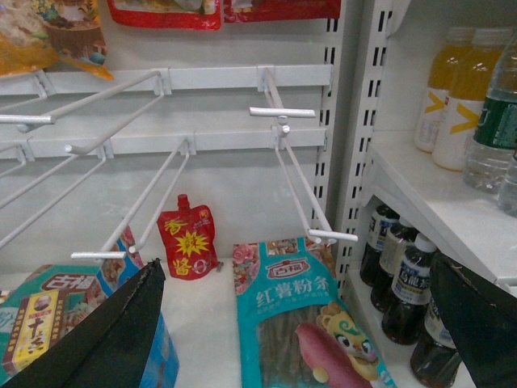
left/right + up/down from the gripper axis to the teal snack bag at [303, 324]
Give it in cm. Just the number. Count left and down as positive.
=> (-4.7, 32.2)
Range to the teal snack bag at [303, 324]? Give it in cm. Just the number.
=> 47.0
